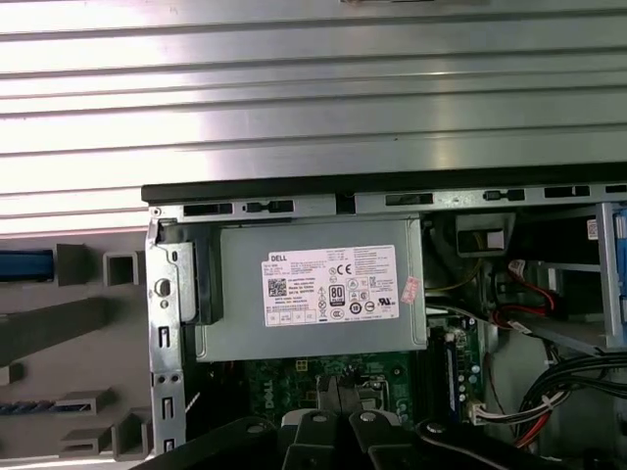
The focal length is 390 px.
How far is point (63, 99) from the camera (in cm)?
38.0
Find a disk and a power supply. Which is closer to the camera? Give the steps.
Disk: at (24, 265), depth ≈ 30.1 cm
Power supply: at (313, 295), depth ≈ 22.3 cm
Compare the depths: 22.3 < 30.1
Closer to the camera: power supply
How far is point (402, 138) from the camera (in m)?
0.387
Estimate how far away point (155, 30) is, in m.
0.383
